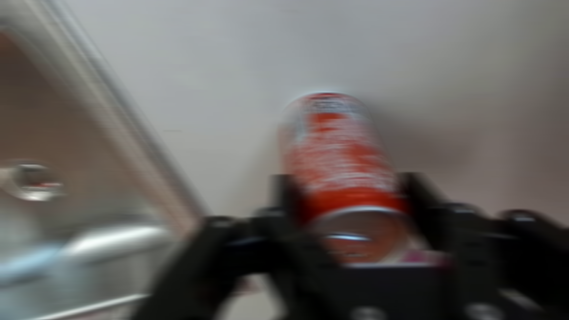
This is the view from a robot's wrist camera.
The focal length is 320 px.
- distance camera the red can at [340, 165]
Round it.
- 15 centimeters.
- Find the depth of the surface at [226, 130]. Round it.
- 24 centimeters.
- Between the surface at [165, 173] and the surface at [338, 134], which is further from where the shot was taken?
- The surface at [165, 173].
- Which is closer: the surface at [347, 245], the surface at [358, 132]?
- The surface at [347, 245].
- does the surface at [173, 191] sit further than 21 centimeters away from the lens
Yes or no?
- Yes.
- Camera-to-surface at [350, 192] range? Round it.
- 14 centimeters.
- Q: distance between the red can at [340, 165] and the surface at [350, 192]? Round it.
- 2 centimeters.
